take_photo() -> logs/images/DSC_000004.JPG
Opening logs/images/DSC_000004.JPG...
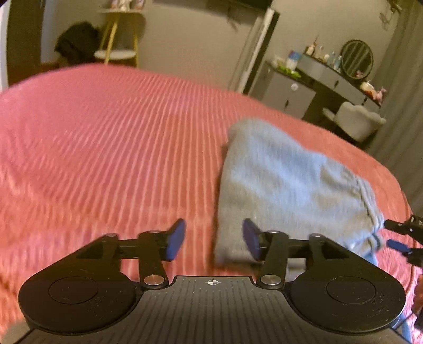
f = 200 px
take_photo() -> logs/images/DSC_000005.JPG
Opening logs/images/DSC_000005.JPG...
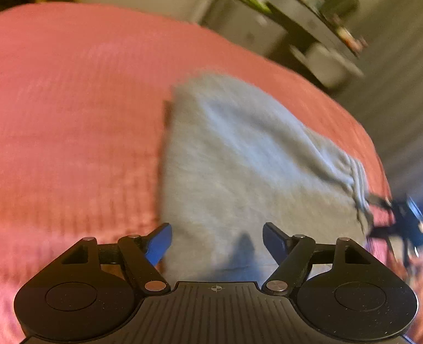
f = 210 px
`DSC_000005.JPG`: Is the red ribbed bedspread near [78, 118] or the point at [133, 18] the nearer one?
red ribbed bedspread near [78, 118]
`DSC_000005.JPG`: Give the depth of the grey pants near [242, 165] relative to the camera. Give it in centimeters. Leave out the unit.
21
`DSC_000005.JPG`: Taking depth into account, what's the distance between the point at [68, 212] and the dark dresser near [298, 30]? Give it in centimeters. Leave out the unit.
171
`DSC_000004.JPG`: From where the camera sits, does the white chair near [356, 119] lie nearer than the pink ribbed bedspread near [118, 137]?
No.
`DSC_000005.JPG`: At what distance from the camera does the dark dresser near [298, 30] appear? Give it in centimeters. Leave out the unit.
119
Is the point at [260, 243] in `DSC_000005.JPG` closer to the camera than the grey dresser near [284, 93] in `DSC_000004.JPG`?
Yes.
